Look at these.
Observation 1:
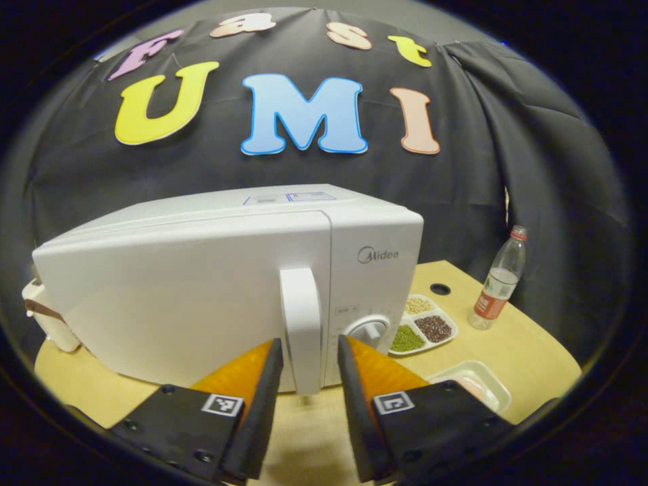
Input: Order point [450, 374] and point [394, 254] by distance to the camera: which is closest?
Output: point [394, 254]
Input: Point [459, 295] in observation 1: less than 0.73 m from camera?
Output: yep
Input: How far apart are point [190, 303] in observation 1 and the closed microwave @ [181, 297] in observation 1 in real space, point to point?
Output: about 0.009 m
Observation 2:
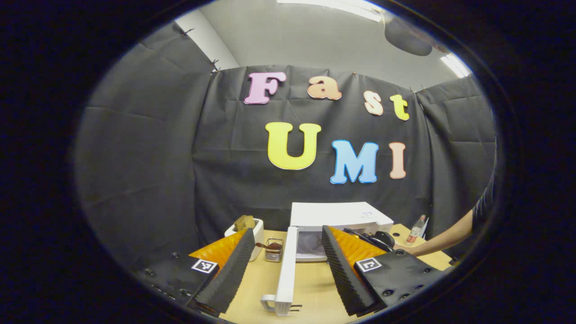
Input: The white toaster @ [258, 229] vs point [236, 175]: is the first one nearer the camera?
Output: yep
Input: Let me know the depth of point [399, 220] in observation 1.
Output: about 0.147 m
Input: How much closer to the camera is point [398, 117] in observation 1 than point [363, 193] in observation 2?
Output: 0.332 m
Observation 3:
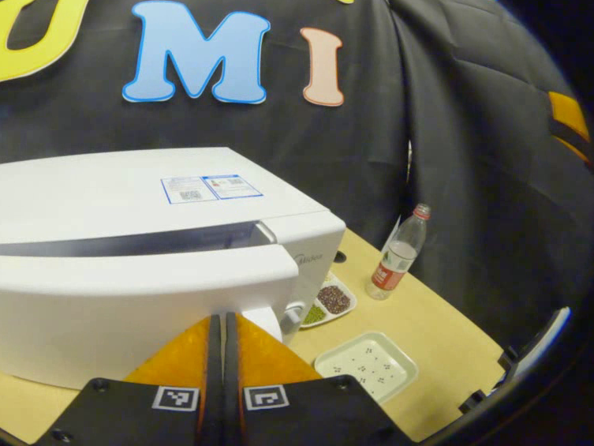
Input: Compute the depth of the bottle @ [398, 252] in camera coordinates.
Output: about 0.459 m
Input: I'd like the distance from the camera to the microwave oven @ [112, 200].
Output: about 0.161 m
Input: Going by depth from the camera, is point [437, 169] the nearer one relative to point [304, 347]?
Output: nope
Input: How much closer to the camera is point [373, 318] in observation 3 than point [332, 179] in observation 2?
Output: 0.413 m
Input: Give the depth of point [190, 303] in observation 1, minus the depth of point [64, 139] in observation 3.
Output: -0.186 m
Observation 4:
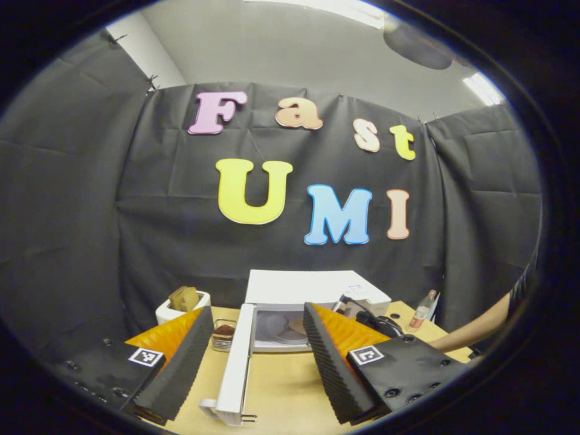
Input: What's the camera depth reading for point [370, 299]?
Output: about 0.480 m
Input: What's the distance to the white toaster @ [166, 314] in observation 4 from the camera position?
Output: about 0.401 m
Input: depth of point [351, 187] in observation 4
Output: about 0.962 m
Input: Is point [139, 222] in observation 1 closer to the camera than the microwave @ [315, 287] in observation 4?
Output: yep
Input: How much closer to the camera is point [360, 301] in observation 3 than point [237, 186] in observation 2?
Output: 0.329 m
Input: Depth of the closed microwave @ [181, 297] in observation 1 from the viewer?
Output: about 0.131 m
